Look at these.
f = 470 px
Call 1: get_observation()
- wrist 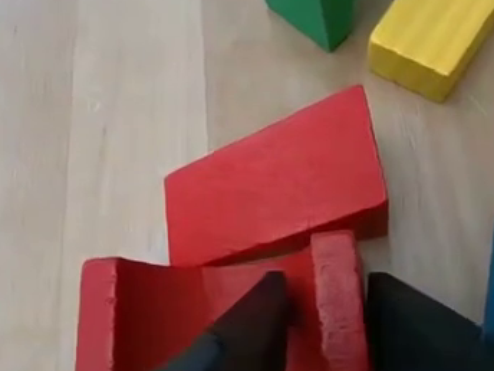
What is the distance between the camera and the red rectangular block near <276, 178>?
That's 11.2 centimetres.
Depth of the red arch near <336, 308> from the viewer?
Looks like 8.6 centimetres.
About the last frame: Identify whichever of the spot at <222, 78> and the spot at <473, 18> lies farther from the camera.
The farther one is the spot at <222, 78>.
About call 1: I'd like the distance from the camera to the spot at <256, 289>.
It's about 9.2 centimetres away.
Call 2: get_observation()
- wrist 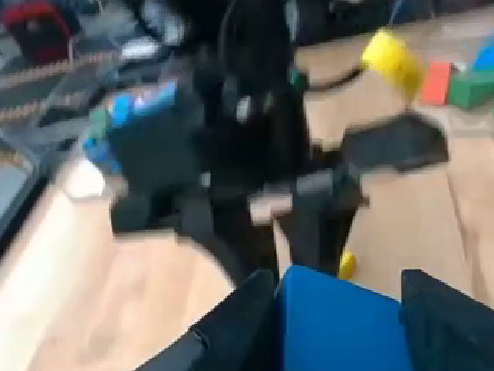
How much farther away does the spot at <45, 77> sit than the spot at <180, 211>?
Estimated 340.4 centimetres.
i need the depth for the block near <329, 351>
The depth is 8.4 centimetres.
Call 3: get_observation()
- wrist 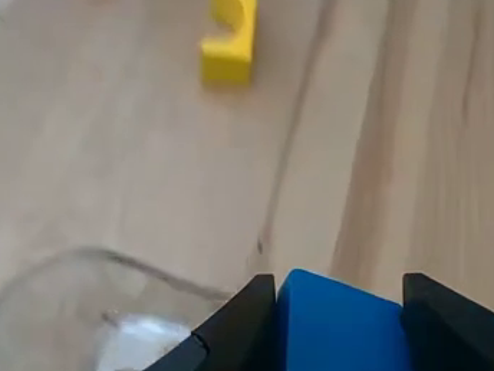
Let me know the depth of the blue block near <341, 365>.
I'd estimate 8.4 centimetres.
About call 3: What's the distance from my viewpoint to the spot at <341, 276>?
I'd say 27.6 centimetres.
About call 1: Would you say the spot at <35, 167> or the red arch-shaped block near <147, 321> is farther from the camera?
Looks like the spot at <35, 167>.
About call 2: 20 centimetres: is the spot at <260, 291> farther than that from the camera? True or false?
False.
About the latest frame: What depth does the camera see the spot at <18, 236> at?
Close to 25.9 centimetres.
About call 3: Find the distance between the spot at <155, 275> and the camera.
I'd estimate 26.2 centimetres.
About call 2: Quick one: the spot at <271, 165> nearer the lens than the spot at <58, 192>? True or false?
True.
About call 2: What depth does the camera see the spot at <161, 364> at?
Depth: 6.5 centimetres.
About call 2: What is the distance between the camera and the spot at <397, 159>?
The depth is 17.9 centimetres.
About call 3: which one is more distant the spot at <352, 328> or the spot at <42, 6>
The spot at <42, 6>.
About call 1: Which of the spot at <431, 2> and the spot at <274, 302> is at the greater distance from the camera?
It's the spot at <431, 2>.
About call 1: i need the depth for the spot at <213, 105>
It's about 14.4 centimetres away.
